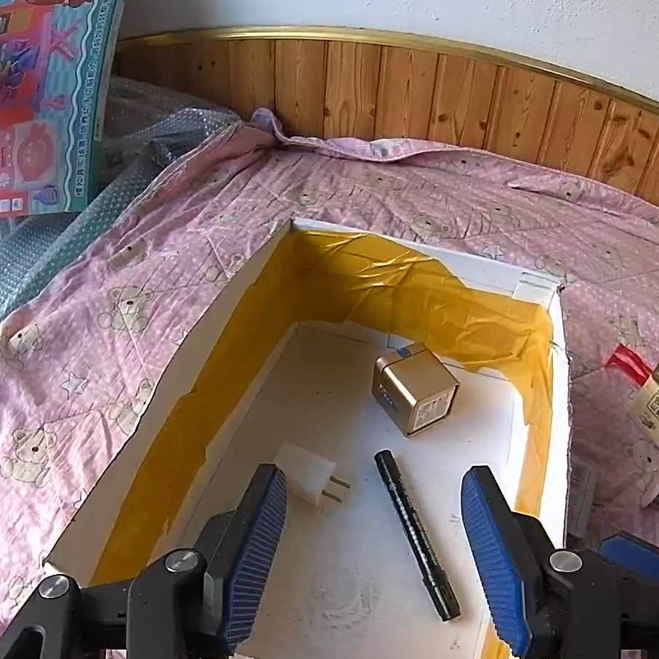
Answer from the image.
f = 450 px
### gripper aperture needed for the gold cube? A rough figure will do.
0.06 m

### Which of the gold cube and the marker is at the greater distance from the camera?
the gold cube

